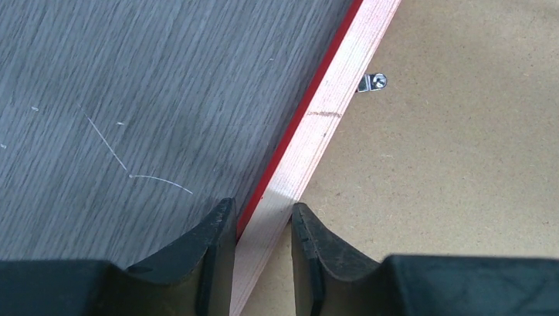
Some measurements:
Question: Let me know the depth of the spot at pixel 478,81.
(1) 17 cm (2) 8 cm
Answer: 1

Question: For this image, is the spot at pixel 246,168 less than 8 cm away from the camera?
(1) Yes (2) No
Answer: 2

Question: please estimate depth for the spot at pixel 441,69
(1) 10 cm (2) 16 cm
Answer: 2

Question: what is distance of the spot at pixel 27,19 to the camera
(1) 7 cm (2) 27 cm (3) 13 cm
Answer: 3

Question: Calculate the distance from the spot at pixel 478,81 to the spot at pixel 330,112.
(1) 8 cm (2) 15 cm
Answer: 1

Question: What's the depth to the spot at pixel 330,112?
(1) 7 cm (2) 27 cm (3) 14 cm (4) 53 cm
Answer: 3

